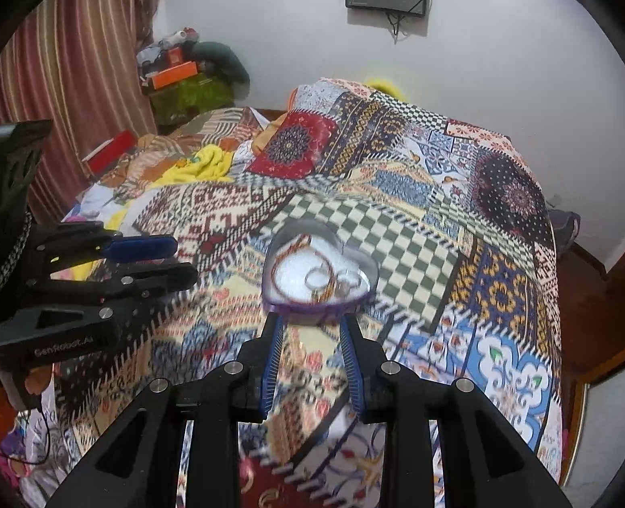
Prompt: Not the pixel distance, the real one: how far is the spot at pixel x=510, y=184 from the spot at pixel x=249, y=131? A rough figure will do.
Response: 0.91 metres.

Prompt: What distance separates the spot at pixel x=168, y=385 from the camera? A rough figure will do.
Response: 0.06 metres.

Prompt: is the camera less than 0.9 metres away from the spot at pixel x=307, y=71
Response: No.

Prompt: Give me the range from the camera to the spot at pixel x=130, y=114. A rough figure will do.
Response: 1.17 metres.

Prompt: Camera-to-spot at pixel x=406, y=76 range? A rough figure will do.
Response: 0.98 metres.

